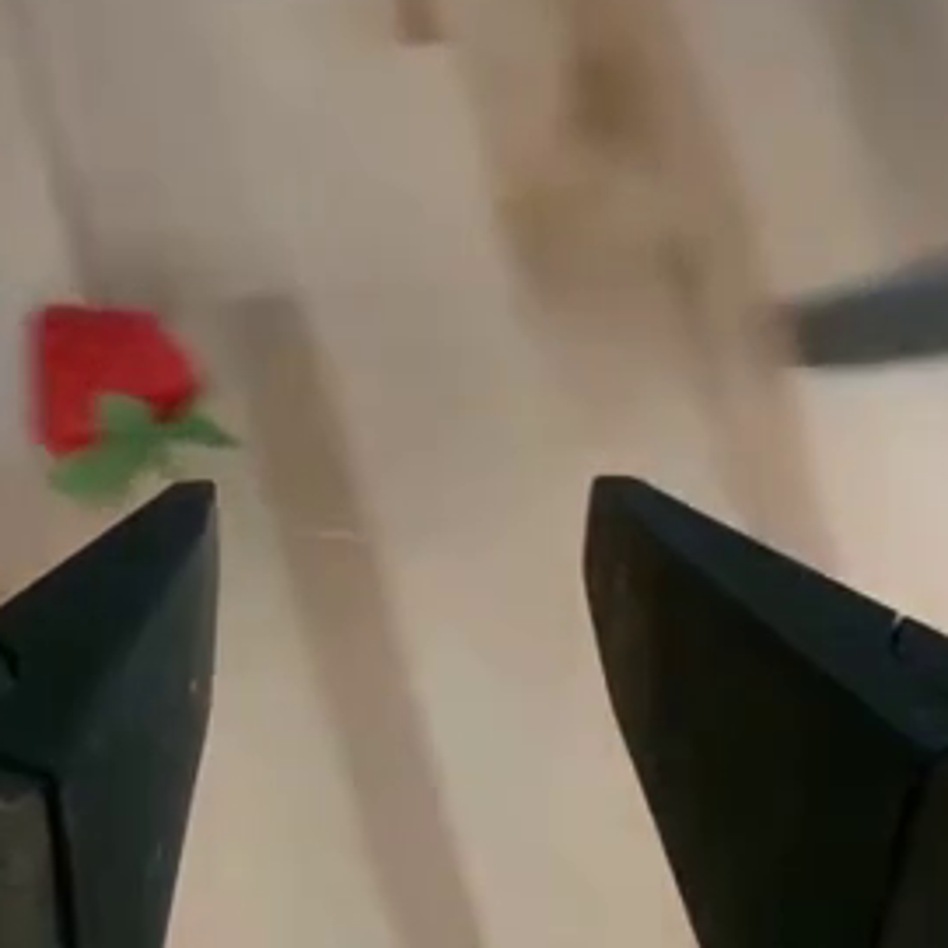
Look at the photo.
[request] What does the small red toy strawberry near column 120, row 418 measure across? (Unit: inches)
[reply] 1 inch
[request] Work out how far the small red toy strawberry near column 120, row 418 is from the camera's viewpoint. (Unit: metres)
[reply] 0.20 metres
